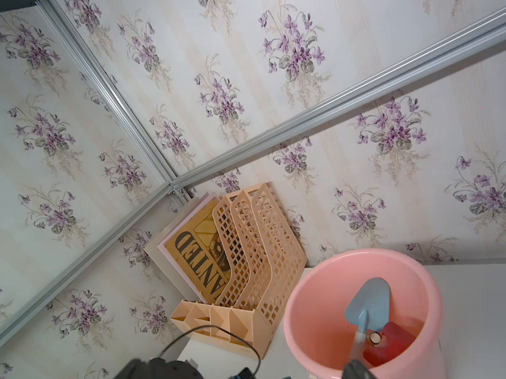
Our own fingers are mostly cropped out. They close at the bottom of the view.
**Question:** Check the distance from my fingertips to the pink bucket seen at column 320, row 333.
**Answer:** 42.0 cm

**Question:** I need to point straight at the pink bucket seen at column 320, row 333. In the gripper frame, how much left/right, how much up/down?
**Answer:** Right by 14.2 cm, down by 28.4 cm

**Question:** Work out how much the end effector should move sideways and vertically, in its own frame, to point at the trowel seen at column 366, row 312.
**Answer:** Right by 21.4 cm, down by 23.4 cm

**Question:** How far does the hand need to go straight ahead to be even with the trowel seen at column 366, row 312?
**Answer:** 27.4 cm

